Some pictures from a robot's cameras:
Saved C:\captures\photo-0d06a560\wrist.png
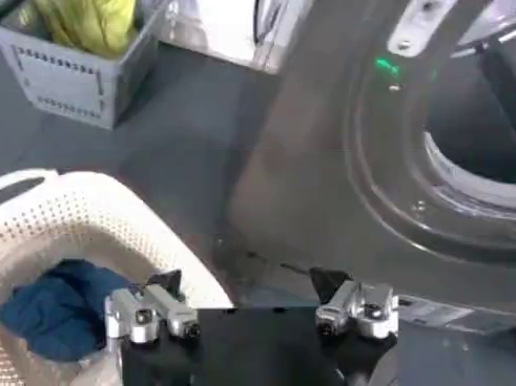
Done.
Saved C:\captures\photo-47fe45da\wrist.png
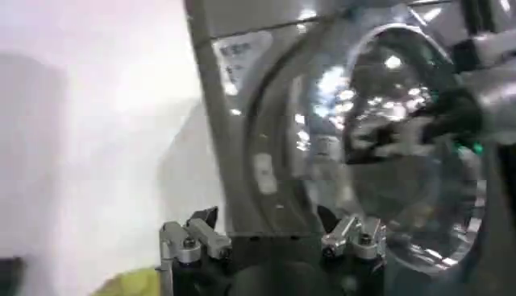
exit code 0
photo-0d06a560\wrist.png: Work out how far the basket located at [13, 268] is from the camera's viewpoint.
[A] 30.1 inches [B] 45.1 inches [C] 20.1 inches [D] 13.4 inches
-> C
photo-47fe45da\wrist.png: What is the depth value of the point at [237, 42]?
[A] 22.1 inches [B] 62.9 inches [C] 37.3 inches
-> A
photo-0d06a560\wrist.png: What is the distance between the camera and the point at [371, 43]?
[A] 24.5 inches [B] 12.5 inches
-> B
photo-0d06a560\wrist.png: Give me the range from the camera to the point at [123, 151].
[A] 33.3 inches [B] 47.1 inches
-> A
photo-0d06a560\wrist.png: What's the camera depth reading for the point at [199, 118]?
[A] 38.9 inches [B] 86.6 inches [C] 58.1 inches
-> A
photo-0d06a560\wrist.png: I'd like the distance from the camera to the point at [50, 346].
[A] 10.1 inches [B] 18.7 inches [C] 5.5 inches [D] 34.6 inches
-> B
